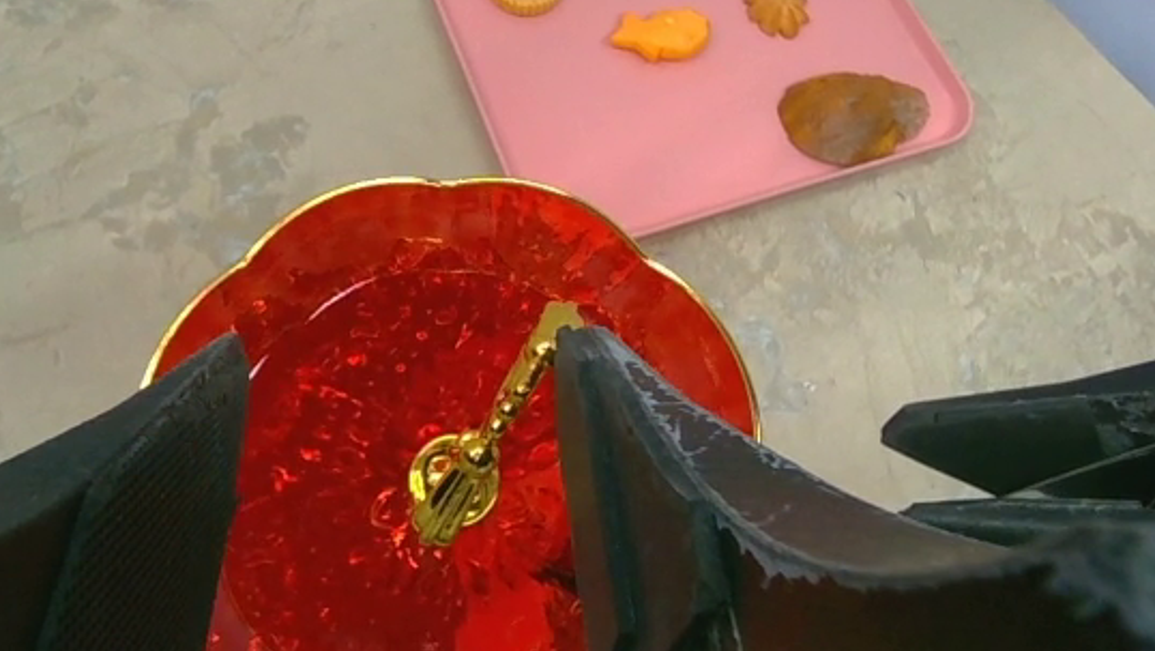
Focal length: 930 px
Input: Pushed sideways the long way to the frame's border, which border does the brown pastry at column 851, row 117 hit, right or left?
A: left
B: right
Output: A: left
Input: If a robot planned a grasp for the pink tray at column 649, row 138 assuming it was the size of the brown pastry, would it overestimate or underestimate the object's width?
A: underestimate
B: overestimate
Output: A: underestimate
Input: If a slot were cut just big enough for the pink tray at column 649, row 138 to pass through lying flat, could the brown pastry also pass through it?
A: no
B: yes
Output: B: yes
